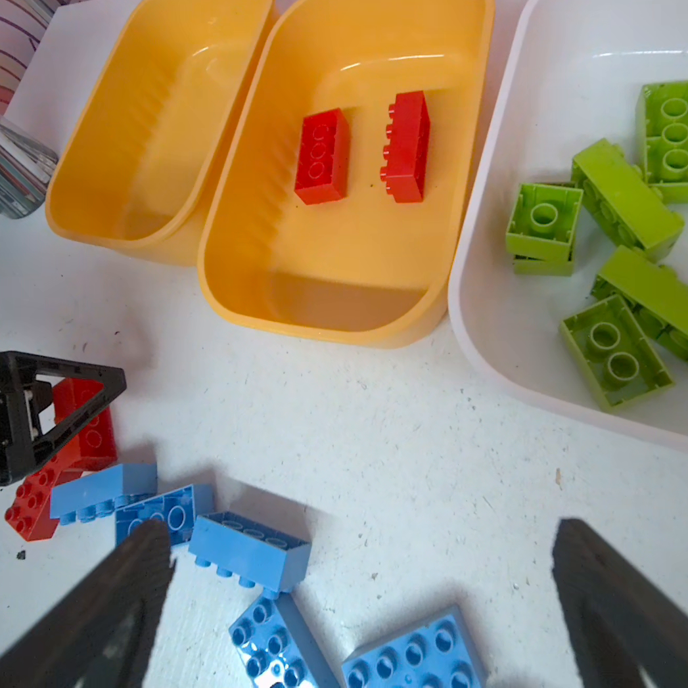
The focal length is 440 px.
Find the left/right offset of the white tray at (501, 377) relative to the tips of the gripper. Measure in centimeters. right: 6.5 cm
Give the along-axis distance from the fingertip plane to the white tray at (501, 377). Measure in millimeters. approximately 96 mm
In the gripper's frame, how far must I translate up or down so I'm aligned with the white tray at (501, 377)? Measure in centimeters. down: 3.2 cm
